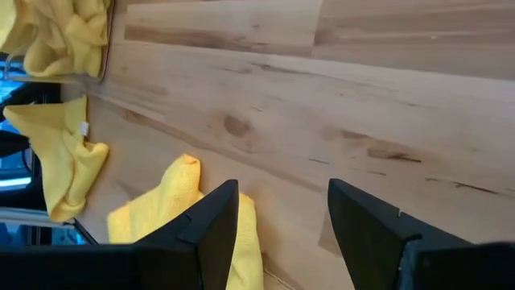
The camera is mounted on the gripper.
If the robot picked up the cloth @ (61,25), it would carry it to the yellow towel @ (163,200) by moving it to the right in the frame.
The yellow towel @ (163,200) is the target; the vertical direction the cloth @ (61,25) needs to travel in the image is down.
